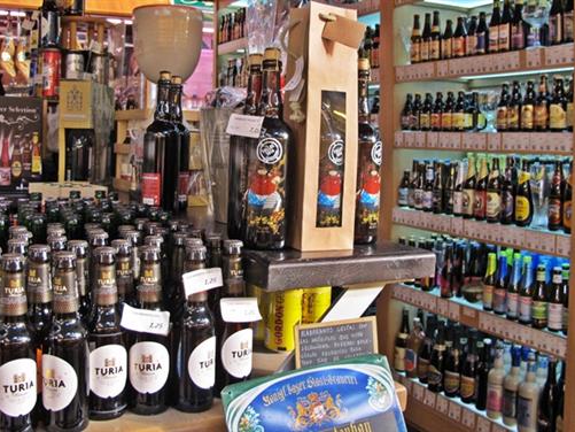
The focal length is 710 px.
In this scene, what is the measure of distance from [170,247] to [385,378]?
536 mm

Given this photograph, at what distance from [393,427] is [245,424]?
311 mm

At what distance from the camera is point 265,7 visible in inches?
79.3

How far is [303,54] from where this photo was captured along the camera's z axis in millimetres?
1482

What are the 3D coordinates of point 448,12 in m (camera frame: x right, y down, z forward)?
(0.91, -1.16, 4.06)

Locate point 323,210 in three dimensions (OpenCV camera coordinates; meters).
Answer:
(0.08, -0.01, 1.52)

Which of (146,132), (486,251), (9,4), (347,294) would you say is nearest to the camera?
(347,294)

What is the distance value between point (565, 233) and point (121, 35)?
8.95 feet

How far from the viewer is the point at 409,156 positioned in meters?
4.20

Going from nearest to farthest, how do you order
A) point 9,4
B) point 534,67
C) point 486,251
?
point 534,67
point 486,251
point 9,4

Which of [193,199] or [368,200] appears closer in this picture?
[368,200]

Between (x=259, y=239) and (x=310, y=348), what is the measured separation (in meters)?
0.26

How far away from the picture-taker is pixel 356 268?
1.49 m

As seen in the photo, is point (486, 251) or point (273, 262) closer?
point (273, 262)

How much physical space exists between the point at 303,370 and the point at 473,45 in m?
2.64

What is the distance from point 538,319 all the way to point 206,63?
4336mm

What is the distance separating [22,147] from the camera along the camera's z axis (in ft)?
12.5

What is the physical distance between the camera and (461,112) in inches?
149

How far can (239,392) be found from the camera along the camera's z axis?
1.36m

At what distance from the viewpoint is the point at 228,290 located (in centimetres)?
143

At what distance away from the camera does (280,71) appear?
1.59 metres

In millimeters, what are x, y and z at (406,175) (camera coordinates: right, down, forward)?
(695, -237, 4160)

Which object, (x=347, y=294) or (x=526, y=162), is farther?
(x=526, y=162)
